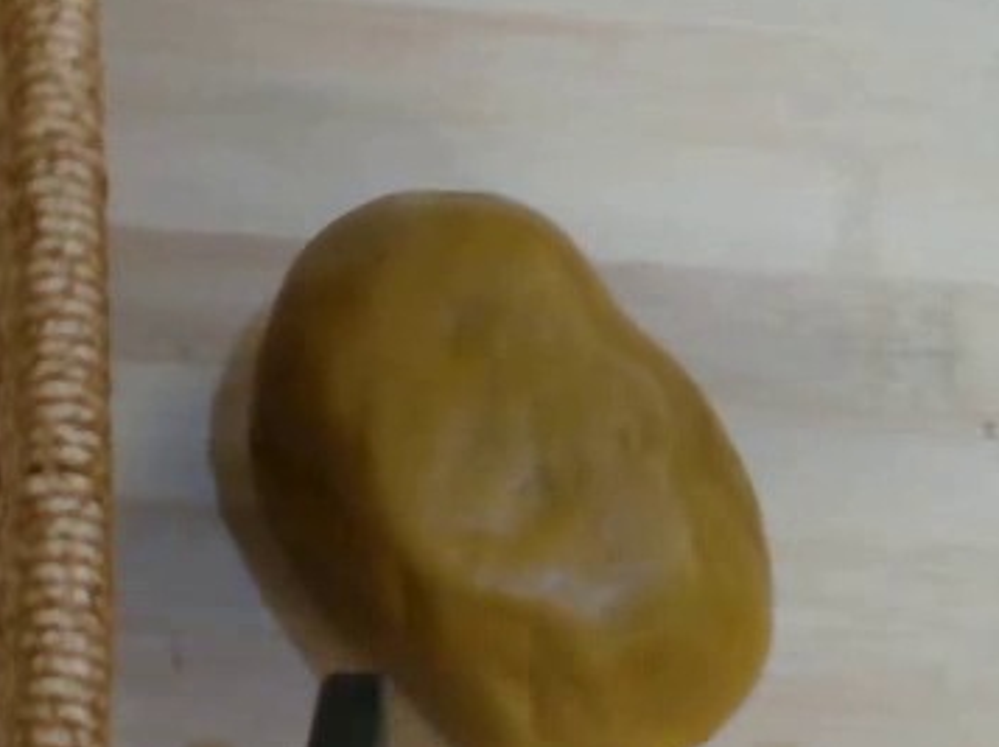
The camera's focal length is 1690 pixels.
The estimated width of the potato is 0.090 m.
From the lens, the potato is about 0.224 m away.
